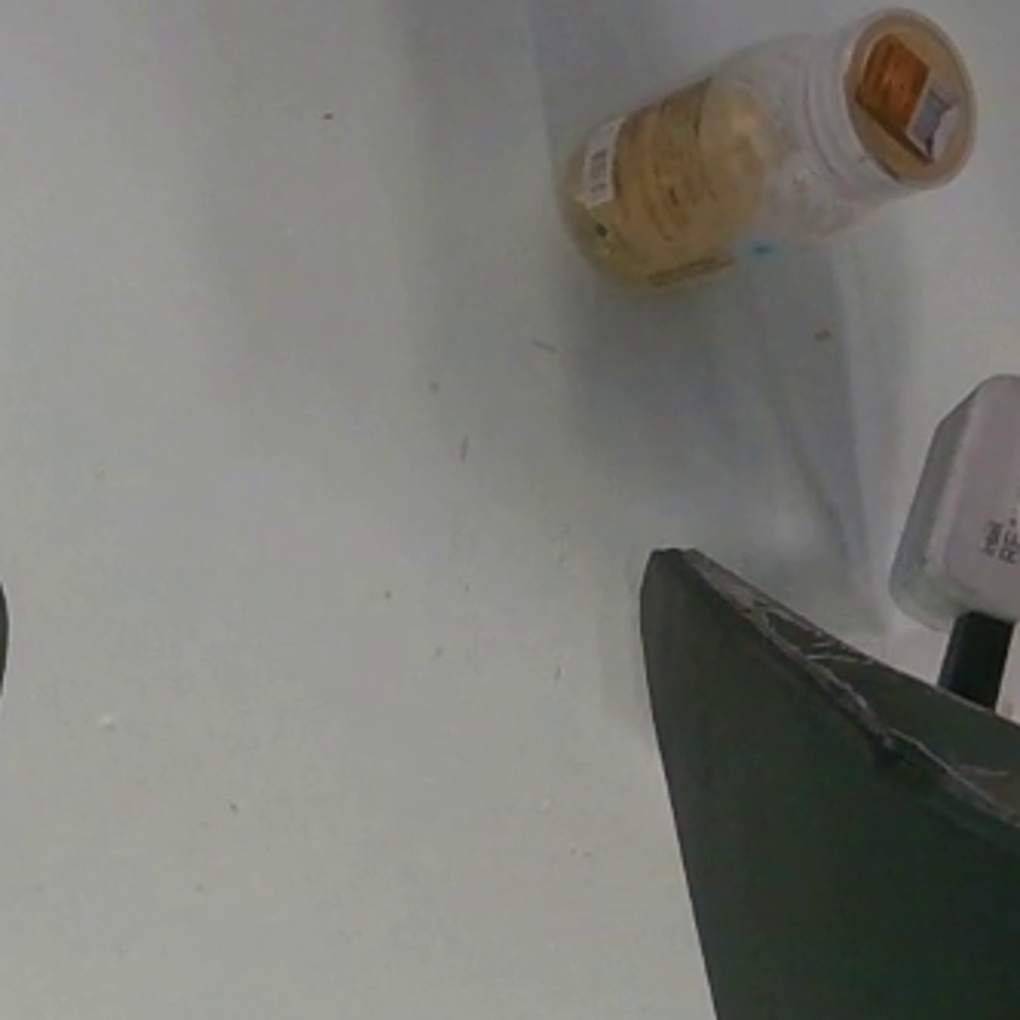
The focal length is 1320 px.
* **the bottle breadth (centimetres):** 4.7
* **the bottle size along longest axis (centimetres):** 9.8
